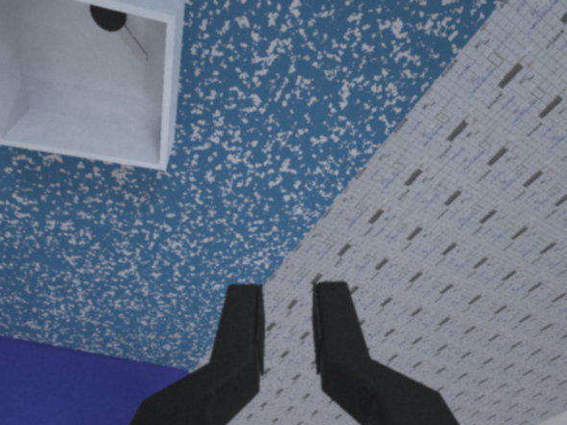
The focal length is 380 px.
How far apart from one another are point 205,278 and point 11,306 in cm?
26.3

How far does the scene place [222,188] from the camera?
0.400m

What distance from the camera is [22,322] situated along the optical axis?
20.50 inches

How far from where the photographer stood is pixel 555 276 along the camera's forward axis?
2.152m

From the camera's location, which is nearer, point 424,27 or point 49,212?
point 424,27

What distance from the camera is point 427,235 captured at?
184.4cm

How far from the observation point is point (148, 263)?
0.465 meters

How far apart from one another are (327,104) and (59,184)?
278mm

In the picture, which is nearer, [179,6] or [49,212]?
[179,6]

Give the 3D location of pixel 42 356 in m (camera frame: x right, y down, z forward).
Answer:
(-0.382, 0.228, 0.594)

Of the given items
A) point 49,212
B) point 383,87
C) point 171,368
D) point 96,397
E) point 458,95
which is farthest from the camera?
point 458,95

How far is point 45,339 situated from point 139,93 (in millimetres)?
433

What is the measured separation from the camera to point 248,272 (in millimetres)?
491

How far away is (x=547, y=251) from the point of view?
78.62 inches

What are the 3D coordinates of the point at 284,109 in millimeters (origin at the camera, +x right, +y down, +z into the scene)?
(1, -95, 347)

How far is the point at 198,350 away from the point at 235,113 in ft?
1.373

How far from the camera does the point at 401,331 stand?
2.408 metres
